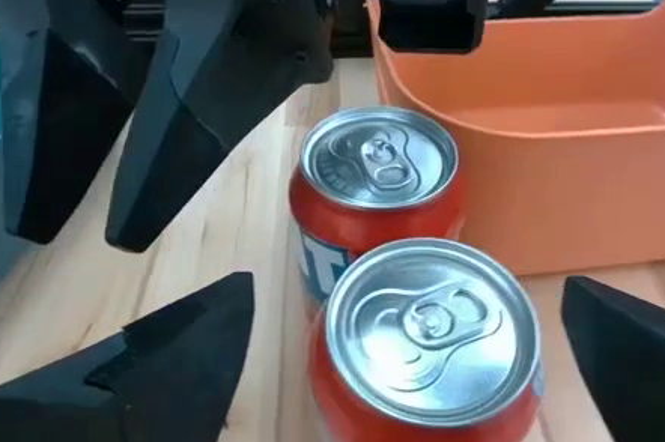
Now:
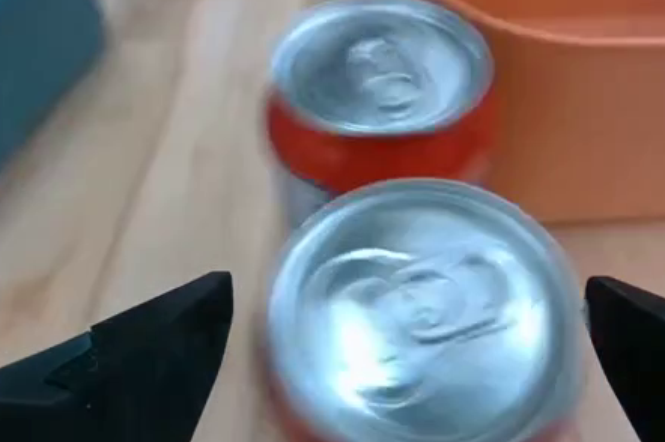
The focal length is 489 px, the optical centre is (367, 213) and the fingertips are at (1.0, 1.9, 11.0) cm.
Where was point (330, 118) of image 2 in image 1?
[345, 198]
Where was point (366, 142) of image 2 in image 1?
[374, 214]
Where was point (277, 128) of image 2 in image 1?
[303, 207]
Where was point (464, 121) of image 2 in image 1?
[445, 196]
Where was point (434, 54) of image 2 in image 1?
[417, 149]
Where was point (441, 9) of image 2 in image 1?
[416, 115]
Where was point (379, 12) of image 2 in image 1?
[373, 119]
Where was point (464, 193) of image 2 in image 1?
[451, 247]
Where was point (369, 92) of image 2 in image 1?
[372, 178]
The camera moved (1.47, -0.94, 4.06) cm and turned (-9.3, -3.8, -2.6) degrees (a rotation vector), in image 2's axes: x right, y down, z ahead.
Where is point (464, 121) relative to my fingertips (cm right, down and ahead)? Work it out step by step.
In image 1: (445, 196)
Lens distortion: small, but the parallax is too slight for a reliable depth
Depth by eye ~ 12.0 cm
Right of the camera = (x - centre x) * depth / focal length = (464 - 367) * 12.0 / 489 = 2.4 cm
Down from the camera = (y - centre y) * depth / focal length = (121 - 213) * 12.0 / 489 = -2.3 cm
Offset = (right, down, depth) - fingertips = (2.4, -2.3, 12.0) - (1.0, 1.9, 11.0) = (1.4, -4.2, 1.0) cm
Is that point where the fingertips would close? no
